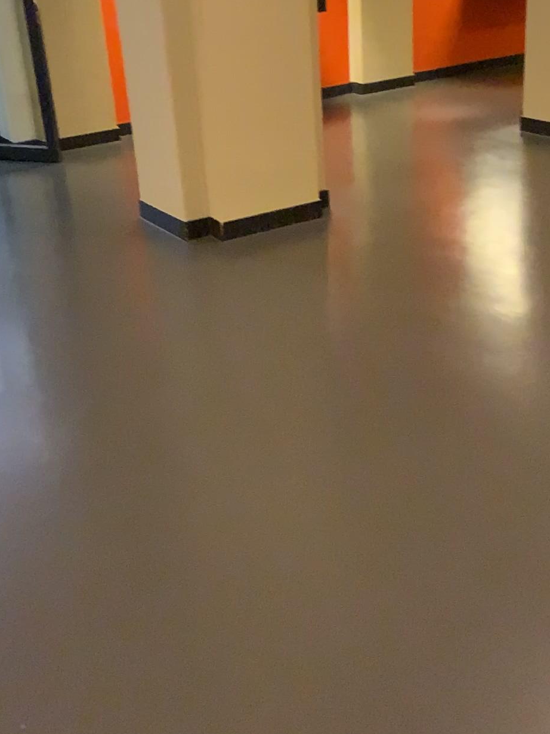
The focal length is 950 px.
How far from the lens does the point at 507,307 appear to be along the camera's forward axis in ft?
11.5

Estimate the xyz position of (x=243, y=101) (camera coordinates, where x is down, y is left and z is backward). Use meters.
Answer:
(-1.22, 0.15, -4.28)

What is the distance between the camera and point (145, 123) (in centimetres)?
450

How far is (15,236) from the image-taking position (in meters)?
4.71

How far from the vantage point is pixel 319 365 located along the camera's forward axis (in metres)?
3.17

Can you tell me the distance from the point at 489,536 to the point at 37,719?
1.08 m

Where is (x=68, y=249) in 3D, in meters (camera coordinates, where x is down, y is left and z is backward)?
(-0.56, 0.97, -4.46)

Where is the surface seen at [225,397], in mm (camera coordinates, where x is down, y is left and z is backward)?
(94, 157, -3023)

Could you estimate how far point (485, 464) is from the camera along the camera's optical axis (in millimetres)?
2562

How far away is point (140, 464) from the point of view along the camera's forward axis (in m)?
2.70

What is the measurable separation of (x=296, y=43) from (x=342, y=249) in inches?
40.0

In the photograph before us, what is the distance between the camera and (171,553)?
7.60ft

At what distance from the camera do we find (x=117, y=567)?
7.49 ft

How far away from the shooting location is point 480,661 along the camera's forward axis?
1926mm

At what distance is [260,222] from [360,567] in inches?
105

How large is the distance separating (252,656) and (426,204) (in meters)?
3.20

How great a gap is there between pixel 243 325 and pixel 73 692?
1798 millimetres
